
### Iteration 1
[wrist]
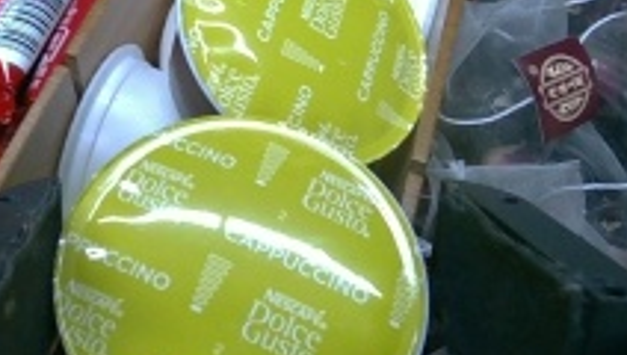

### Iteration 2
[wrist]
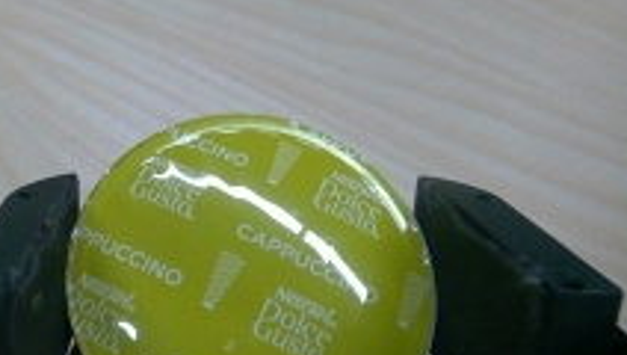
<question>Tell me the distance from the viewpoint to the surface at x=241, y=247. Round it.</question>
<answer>8 centimeters</answer>
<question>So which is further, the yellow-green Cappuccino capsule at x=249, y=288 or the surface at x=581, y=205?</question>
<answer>the surface at x=581, y=205</answer>
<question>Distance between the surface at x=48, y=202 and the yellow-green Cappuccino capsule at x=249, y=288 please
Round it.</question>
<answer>3 centimeters</answer>
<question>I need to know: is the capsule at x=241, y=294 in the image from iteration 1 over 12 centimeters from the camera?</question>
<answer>no</answer>
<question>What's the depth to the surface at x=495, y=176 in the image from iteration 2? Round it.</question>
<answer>19 centimeters</answer>
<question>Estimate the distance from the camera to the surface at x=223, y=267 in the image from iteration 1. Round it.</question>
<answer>8 centimeters</answer>
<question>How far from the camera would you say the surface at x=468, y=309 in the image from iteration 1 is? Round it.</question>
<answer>9 centimeters</answer>
